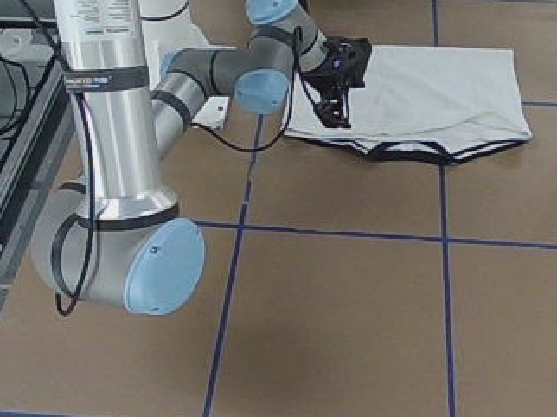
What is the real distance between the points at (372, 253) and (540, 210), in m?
0.359
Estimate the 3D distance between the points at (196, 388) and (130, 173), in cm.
47.8
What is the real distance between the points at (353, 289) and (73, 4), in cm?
69.4
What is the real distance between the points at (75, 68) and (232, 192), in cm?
65.1
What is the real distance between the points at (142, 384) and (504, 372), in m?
0.607
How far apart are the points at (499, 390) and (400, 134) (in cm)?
60.0
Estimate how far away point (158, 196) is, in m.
0.725
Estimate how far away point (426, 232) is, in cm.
125.3
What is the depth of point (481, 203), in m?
1.293
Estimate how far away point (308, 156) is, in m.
1.365
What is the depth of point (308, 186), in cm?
131.5
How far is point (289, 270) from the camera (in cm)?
119.4
